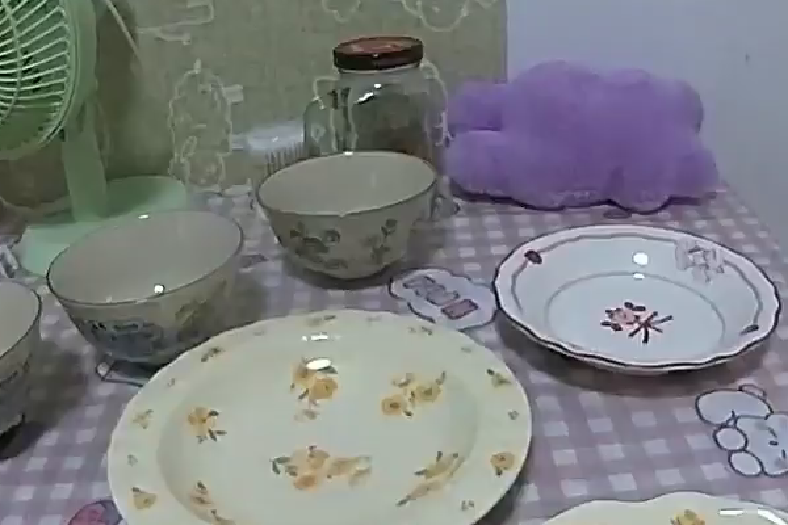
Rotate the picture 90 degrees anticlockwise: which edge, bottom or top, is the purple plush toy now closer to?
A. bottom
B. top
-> B
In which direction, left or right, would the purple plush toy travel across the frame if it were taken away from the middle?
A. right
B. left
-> A
